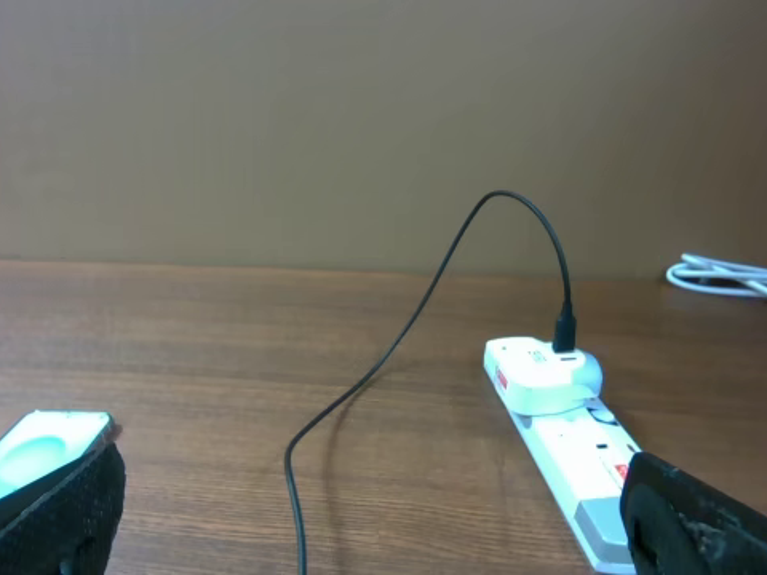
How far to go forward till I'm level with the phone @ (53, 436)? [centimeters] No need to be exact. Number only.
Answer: 21
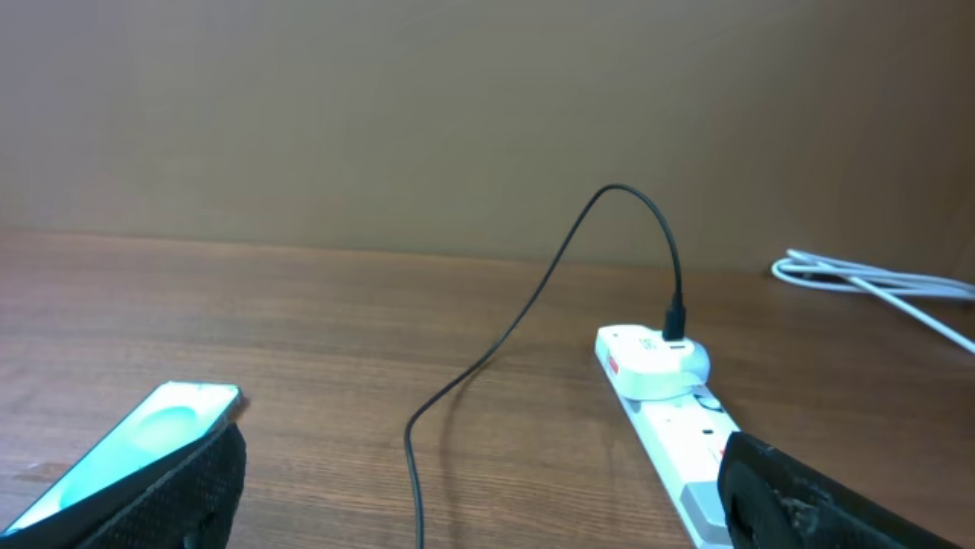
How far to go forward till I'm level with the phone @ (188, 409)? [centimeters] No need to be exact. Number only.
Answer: 21
